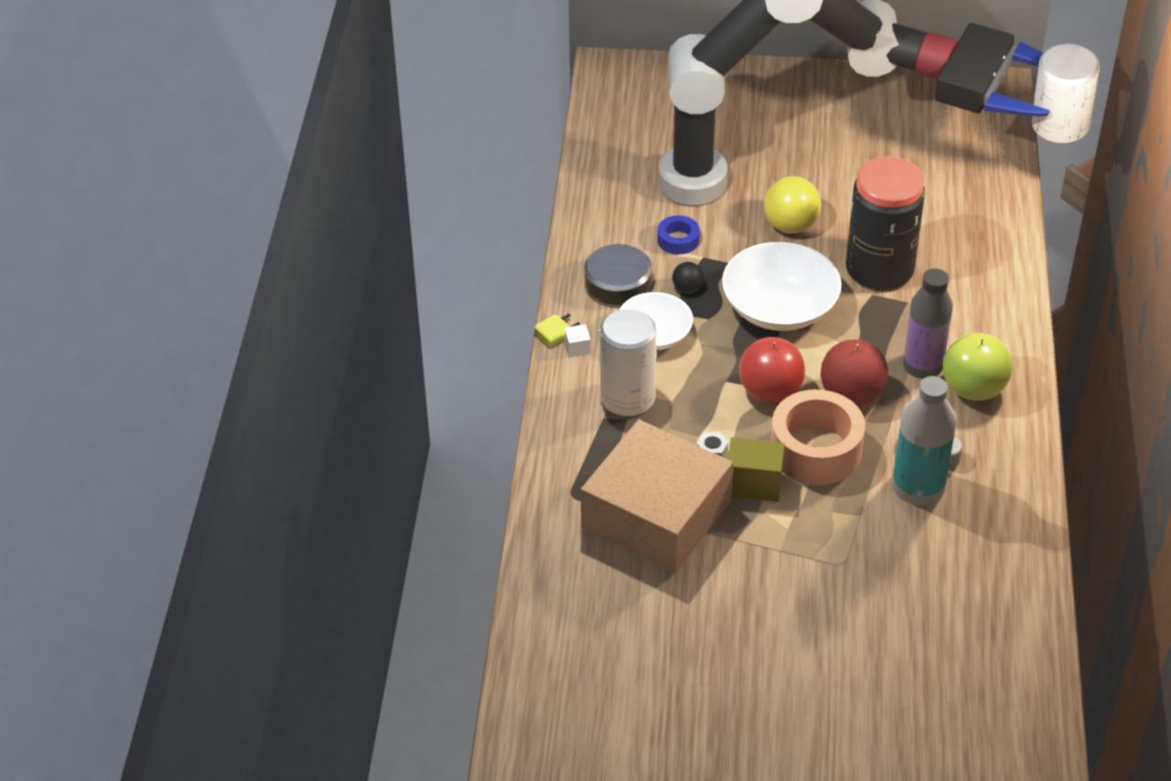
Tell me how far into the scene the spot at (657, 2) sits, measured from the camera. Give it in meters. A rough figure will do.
3.0 m.
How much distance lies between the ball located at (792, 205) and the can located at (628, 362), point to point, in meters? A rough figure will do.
0.4 m.
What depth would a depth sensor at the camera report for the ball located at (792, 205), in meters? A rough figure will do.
2.8 m.
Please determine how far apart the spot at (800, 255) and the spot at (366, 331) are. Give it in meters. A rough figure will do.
0.7 m.
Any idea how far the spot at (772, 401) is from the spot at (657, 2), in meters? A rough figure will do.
0.7 m.
